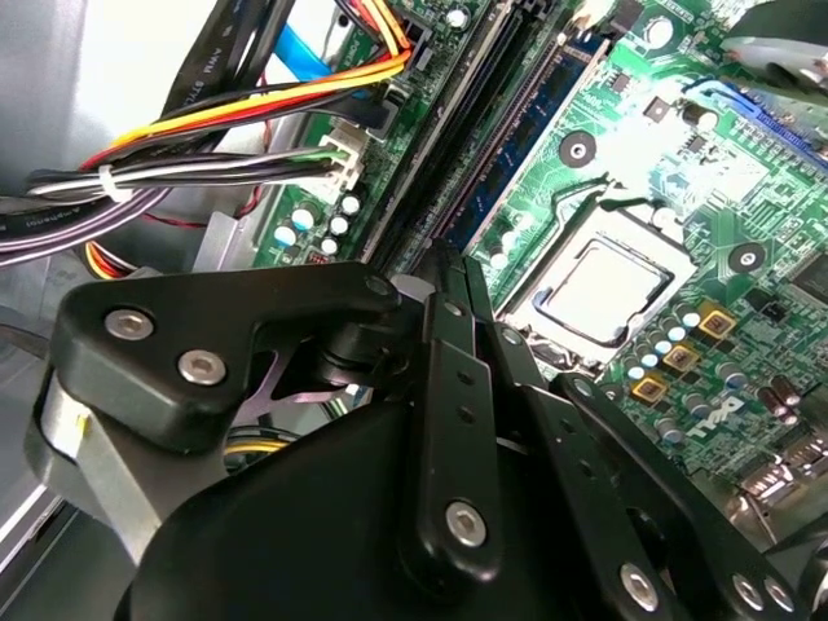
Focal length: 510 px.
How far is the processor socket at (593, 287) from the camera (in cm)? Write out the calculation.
True size ≈ 5.5 cm
Endpoints: (548, 338), (650, 225)
Size in pixels = √((650 - 548)² + (338 - 225)²) = 152 px
Depth = focal length · true size / size in pixels = 510 · 5.5 / 152 = 18.5 cm
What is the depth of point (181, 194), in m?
0.205
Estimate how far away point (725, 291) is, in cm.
19.0
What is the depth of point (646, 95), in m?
0.157
